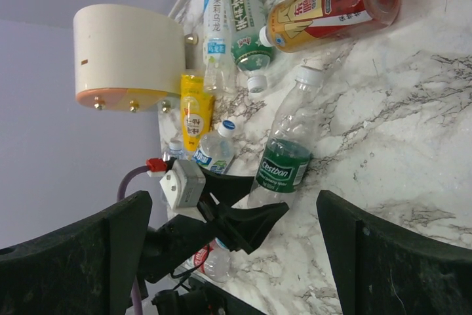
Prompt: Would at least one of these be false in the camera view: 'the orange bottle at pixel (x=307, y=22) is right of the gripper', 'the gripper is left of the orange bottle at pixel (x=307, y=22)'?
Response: no

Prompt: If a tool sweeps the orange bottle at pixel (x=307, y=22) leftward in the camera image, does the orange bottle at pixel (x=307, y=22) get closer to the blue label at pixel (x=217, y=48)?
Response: yes

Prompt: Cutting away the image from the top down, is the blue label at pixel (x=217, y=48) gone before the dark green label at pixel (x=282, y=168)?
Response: yes

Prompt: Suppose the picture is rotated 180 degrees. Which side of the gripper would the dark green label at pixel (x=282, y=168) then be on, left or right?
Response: left

